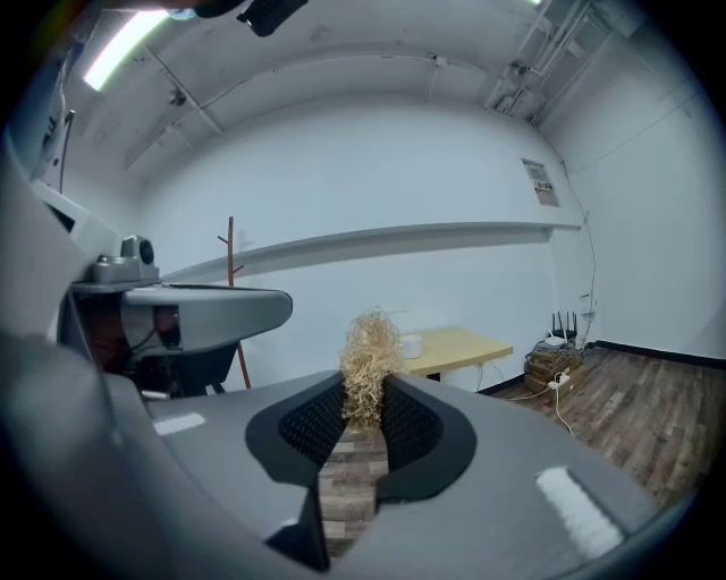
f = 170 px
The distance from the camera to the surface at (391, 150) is 1.104 metres.
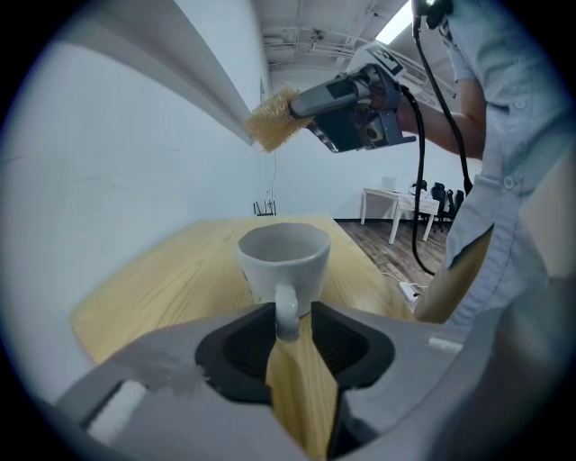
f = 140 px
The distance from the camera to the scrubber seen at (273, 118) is 0.122 metres.
